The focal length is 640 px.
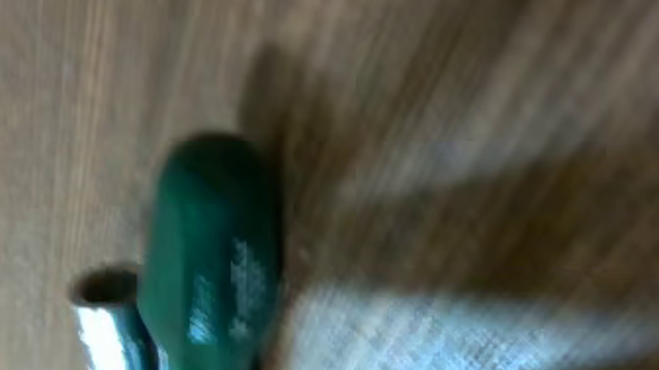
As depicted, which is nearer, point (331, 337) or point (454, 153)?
point (454, 153)

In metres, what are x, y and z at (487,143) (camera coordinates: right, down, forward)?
(0.017, -0.004, 0.075)

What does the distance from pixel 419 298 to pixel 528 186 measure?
0.071 ft

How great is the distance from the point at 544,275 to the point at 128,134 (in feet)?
0.257

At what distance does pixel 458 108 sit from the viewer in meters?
0.076

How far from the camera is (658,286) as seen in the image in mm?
68

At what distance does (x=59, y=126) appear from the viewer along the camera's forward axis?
0.438 feet

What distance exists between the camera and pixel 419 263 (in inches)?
3.35

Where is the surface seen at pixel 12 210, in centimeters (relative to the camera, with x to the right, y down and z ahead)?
(-8.6, 0.6, 16.2)

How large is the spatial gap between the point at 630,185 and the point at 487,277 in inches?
0.75

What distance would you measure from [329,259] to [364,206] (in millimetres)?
11

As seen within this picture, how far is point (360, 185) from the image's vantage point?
88 millimetres

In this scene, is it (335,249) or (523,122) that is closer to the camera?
(523,122)

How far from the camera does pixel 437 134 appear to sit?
0.258 feet

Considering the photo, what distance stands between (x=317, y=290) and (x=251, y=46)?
0.038m

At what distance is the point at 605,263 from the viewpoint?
2.78 inches

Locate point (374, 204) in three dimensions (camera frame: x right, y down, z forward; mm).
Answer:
(6, 3, 87)

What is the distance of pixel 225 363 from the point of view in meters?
0.094

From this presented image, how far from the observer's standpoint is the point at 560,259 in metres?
0.073

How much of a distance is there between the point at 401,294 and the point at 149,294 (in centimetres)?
3.7
